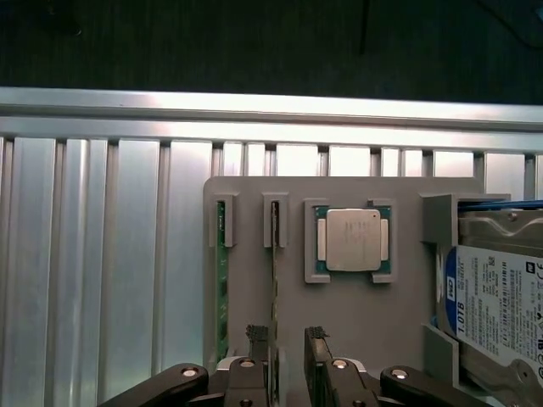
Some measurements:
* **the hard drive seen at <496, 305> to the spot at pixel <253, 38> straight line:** 1.12 m
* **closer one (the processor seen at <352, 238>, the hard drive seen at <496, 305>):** The hard drive
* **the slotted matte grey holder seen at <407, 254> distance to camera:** 0.24 m
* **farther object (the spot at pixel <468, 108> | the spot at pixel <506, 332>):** The spot at pixel <468, 108>
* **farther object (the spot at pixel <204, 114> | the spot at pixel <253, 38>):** The spot at pixel <253, 38>
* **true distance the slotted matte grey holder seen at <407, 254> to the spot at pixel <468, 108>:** 0.12 m
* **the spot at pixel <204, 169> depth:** 0.25 m
